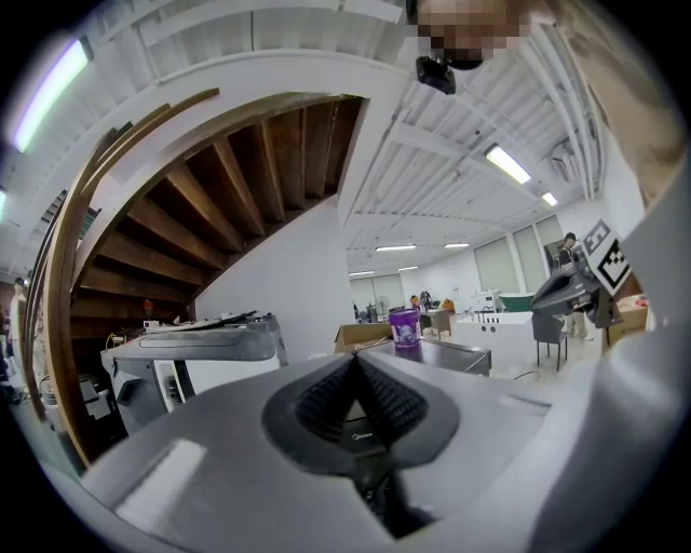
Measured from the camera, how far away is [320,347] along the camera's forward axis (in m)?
1.601

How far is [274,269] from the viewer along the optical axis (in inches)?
63.49

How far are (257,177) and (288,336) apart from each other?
144.2 centimetres

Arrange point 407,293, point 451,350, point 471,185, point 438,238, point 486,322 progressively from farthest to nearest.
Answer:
point 407,293, point 438,238, point 486,322, point 471,185, point 451,350

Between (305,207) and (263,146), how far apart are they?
39.56 inches

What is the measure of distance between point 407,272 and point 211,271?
6.634 m

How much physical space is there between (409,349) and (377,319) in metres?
5.546

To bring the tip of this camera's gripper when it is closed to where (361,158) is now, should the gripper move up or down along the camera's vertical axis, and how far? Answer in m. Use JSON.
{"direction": "up", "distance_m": 1.113}

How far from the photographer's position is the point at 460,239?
4628 millimetres

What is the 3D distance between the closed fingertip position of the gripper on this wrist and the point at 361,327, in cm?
123.6

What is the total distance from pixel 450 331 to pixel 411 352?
412.0 cm

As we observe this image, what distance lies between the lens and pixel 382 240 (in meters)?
4.067

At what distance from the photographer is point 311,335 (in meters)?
1.599

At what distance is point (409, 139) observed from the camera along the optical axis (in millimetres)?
1143

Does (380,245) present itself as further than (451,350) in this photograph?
Yes

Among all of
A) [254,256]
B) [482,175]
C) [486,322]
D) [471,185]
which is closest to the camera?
[254,256]

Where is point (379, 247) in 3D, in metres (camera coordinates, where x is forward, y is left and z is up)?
(4.035, -0.748, 0.653)

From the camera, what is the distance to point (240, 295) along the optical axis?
4.805 feet

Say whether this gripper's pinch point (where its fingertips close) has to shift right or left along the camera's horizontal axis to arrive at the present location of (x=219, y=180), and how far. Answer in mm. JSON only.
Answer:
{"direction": "left", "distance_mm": 799}

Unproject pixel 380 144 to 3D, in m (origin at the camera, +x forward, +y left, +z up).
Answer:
(1.162, -0.262, 1.108)

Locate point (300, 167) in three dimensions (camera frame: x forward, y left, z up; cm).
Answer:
(116.5, 40.2, 86.7)

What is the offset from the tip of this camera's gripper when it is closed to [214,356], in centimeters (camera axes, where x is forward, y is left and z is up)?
(24.5, 39.5, -18.5)

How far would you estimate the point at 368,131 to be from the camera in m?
1.017

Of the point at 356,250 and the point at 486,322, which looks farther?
the point at 356,250

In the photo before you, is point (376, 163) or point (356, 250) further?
point (356, 250)

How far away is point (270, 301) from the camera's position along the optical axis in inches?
60.63

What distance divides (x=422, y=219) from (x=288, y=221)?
8.827 feet
